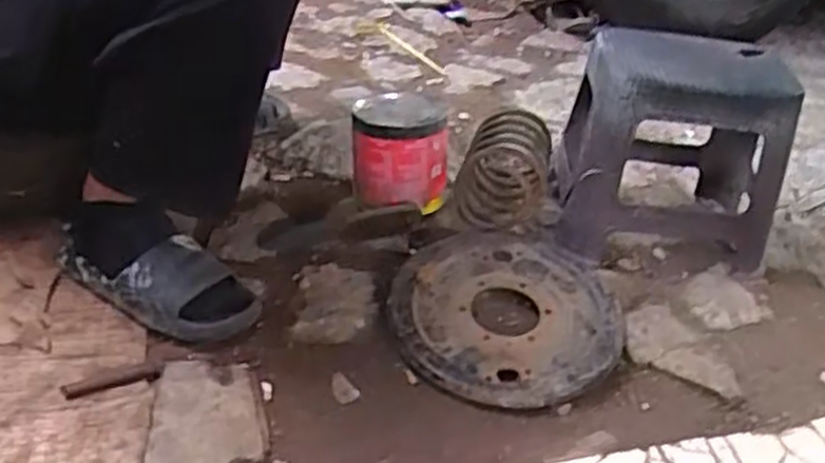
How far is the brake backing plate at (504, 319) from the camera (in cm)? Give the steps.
Edge pixels: (387, 319), (624, 320)
Physical size ≈ 31.8 cm
Apparent size = √((624 − 387)² + (320 − 319)²) = 237 px
Focal length ≈ 830 px
Distance = focal length × physical size / apparent size = 830 × 31.8 / 237 = 111.4 cm
